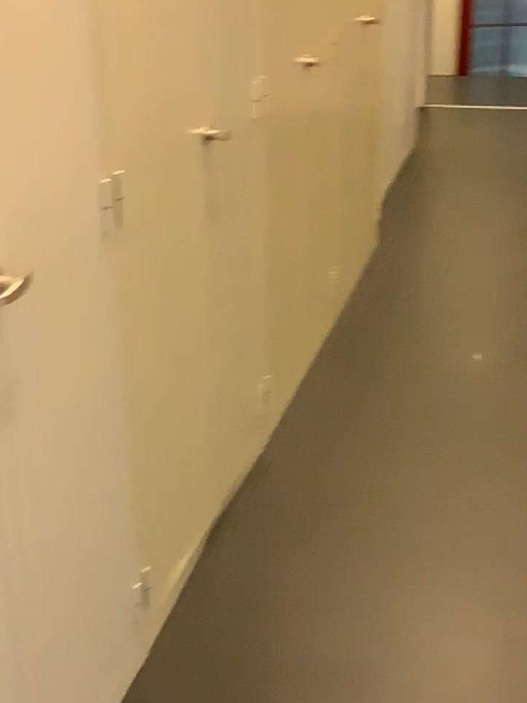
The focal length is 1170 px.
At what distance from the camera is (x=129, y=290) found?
215 centimetres

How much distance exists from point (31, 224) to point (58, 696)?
2.62 ft

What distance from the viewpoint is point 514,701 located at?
7.27 feet

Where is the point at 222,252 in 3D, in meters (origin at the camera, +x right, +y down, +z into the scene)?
(-0.09, -0.23, 2.77)

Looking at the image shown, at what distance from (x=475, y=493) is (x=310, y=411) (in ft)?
2.16

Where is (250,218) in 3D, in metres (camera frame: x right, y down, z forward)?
(-0.03, -0.33, 2.99)

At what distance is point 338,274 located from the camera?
4273 millimetres

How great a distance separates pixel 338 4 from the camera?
399 cm

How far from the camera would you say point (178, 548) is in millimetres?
2621

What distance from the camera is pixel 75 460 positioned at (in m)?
1.96

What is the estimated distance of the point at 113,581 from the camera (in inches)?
86.2

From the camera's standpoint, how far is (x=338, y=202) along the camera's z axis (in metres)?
4.20

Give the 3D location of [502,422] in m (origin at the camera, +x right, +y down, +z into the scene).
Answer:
(0.70, 0.21, 3.38)

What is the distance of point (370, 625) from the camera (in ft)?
8.10
